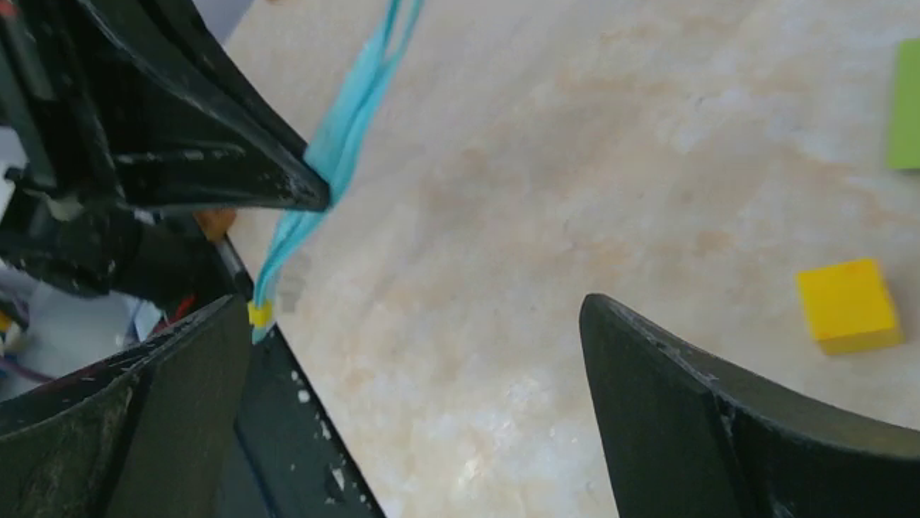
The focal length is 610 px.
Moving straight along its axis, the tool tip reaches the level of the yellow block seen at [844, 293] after 3 cm.
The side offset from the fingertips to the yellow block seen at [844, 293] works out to 15 cm right.
